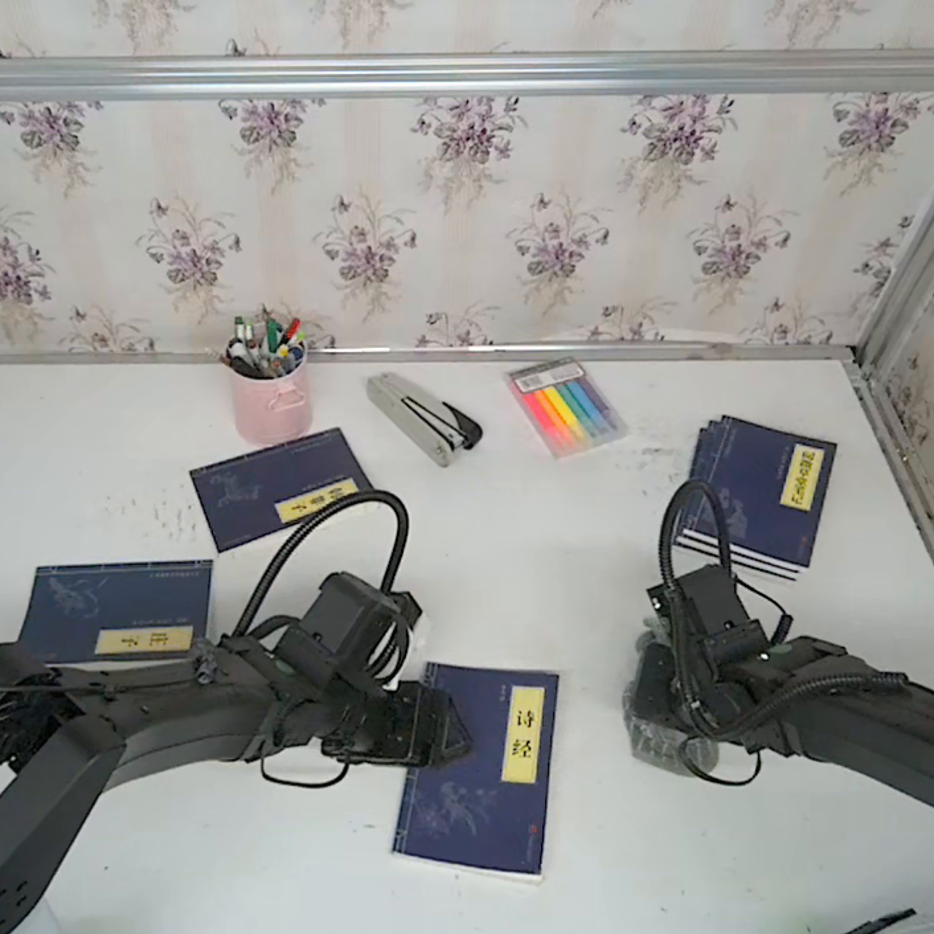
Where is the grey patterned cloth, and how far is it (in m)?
(655, 744), 0.901 m
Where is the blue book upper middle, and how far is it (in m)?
(773, 480), 1.082 m
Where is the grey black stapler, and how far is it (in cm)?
(439, 438), 112.0 cm
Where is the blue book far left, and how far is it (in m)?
(87, 614), 0.984 m
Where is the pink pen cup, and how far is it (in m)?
(271, 414), 1.081 m
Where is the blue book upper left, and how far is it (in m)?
(252, 496), 1.086 m
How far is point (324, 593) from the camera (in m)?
0.740
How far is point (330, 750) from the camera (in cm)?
83.5
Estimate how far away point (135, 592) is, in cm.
100.0
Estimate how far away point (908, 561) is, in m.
1.057
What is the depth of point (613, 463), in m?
1.129
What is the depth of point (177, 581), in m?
1.014
